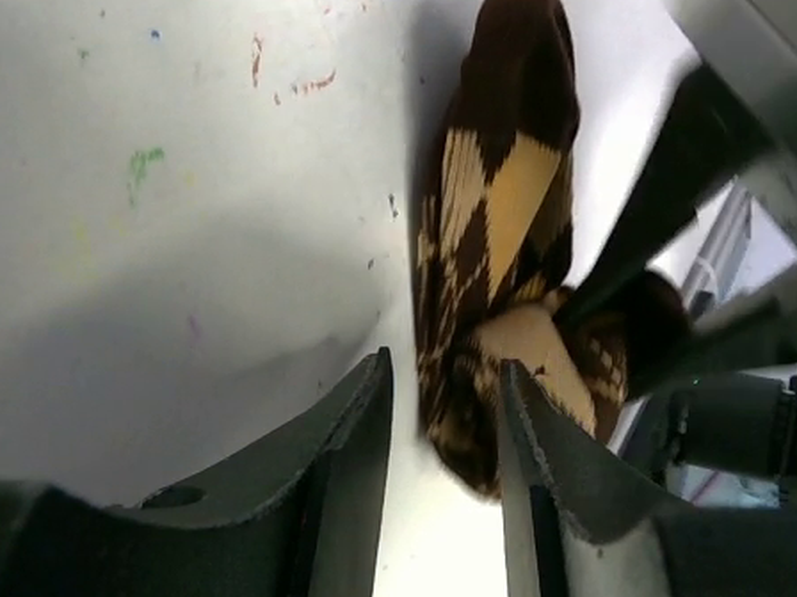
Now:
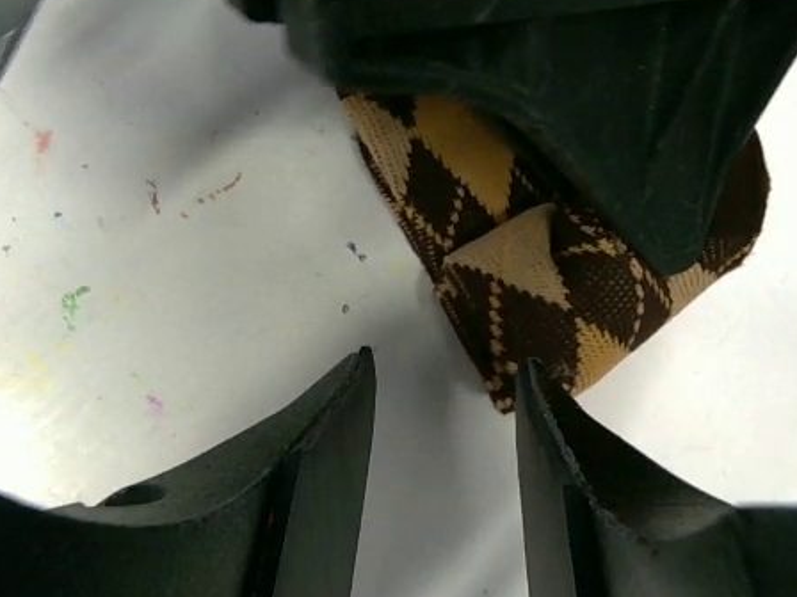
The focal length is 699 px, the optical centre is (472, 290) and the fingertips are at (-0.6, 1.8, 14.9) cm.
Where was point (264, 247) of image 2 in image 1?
[330, 171]
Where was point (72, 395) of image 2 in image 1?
[114, 291]
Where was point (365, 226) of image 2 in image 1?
[405, 179]
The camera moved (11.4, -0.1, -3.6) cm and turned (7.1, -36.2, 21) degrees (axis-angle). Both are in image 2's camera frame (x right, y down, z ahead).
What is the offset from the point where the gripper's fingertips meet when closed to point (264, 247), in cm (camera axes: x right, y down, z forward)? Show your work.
Match in image 1: (330, 171)
Lens distortion: small
Without the rotation = (330, 171) rotated by (-7.1, 36.2, -21) degrees = (762, 231)
Disparity in x = 762 − 264 = 498 px
Pixels from centre = 762 − 472 = 290 px
Depth = (focal length × move right − pixels from centre × move ahead) ÷ disparity = (699 × 11.4 − 290 × (-3.6)) ÷ 498 = (7968.6 − (-1044)) ÷ 498 = 9012.6 ÷ 498 = 18.1 cm
Right of the camera = (x − centre x) × depth ÷ focal length = (264 − 472) × 18.1 ÷ 699 = -5.4 cm
Down from the camera = (y − centre y) × depth ÷ focal length = (247 − 290) × 18.1 ÷ 699 = -1.1 cm
From the fingertips = (right, down, depth) − fingertips = (-5.4, -1.1, 18.1) − (-0.6, 1.8, 14.9) = (-4.8, -2.9, 3.2) cm
Between the fingers? no
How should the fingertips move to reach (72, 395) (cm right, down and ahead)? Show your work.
Match in image 1: (114, 291)
Lens distortion: small
Without the rotation = (114, 291) rotated by (-7.1, 36.2, -21) degrees = (611, 415)
Disparity in x = 611 − 72 = 539 px
Pixels from centre = 611 − 472 = 139 px
Depth = (focal length × move right − pixels from centre × move ahead) ÷ disparity = (699 × 11.4 − 139 × (-3.6)) ÷ 539 = (7968.6 − (-500.4)) ÷ 539 = 8469 ÷ 539 = 15.7 cm
Right of the camera = (x − centre x) × depth ÷ focal length = (72 − 472) × 15.7 ÷ 699 = -9.0 cm
Down from the camera = (y − centre y) × depth ÷ focal length = (395 − 290) × 15.7 ÷ 699 = 2.4 cm
From the fingertips = (right, down, depth) − fingertips = (-9.0, 2.4, 15.7) − (-0.6, 1.8, 14.9) = (-8.4, 0.6, 0.8) cm
Between the fingers? no
